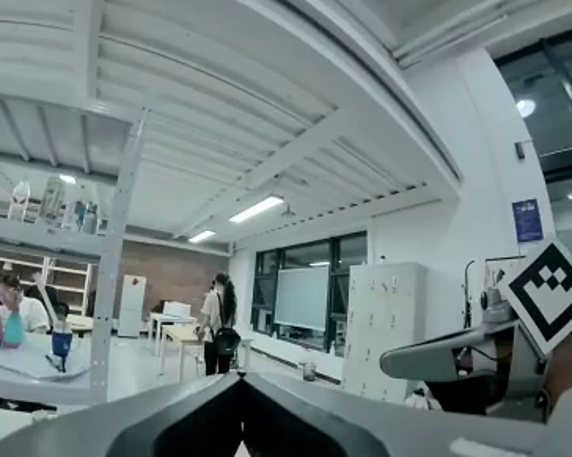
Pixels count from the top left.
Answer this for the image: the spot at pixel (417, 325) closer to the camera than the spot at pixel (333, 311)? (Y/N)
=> Y.
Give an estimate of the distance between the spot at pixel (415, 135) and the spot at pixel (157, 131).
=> 2.41 m.
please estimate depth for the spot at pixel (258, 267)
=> 5.55 m.
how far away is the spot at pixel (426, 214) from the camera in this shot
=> 3.14 m.
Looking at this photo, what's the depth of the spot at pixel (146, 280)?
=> 4.84 m.
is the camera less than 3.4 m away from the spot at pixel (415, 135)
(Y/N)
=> Y.
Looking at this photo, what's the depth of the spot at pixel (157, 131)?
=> 2.16 m.
